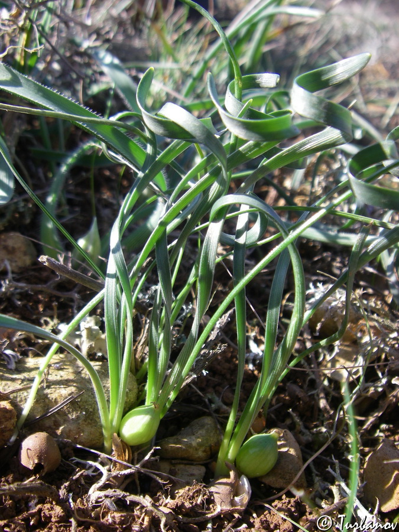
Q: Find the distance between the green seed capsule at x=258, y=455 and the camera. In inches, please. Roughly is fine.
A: 7 inches.
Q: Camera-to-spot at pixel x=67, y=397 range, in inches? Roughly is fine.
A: 7 inches.
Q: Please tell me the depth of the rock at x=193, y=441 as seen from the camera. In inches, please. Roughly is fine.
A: 7 inches.
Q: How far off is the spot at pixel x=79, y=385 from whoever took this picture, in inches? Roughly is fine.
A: 7 inches.
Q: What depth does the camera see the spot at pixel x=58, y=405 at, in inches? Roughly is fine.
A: 7 inches.
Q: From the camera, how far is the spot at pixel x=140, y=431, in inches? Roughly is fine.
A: 7 inches.
